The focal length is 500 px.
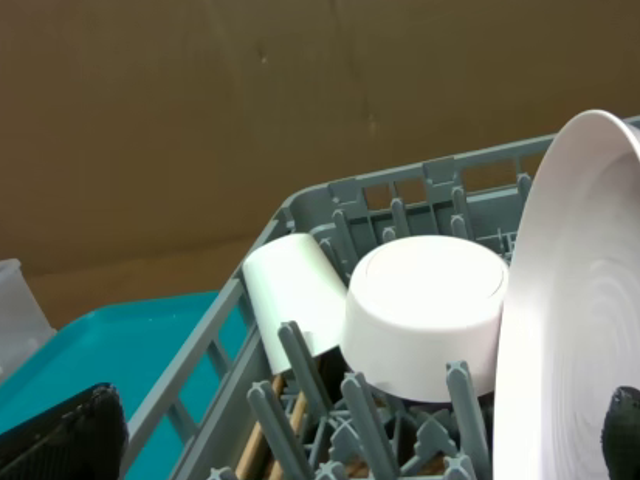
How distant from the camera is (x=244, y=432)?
1.085 feet

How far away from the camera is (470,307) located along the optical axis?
0.879 feet

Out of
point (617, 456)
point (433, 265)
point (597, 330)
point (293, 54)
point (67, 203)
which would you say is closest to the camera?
point (617, 456)

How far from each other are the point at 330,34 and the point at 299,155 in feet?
0.502

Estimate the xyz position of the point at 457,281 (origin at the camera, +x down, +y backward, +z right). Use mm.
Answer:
(24, -287, 80)

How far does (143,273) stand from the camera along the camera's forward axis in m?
0.740

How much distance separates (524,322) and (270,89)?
448mm

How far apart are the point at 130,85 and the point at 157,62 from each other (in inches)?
2.14

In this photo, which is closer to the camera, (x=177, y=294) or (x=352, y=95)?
(x=352, y=95)

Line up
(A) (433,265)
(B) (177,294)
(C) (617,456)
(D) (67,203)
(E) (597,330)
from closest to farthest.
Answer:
(C) (617,456) → (E) (597,330) → (A) (433,265) → (B) (177,294) → (D) (67,203)

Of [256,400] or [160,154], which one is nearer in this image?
[256,400]

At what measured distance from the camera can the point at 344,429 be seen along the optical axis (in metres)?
0.301

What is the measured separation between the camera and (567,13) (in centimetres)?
47.3

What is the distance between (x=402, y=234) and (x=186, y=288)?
29.9 centimetres

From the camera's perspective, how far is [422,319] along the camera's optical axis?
266 mm

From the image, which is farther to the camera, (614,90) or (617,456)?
(614,90)

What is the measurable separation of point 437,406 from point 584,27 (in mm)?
412

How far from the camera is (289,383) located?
34.7 centimetres

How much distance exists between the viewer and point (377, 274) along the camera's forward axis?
304 mm

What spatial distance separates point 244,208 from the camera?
2.311 ft

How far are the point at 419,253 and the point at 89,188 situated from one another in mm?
611

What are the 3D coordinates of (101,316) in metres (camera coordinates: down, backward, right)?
(0.090, -0.613, -0.254)

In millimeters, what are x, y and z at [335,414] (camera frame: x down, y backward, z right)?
(116, -336, 11)
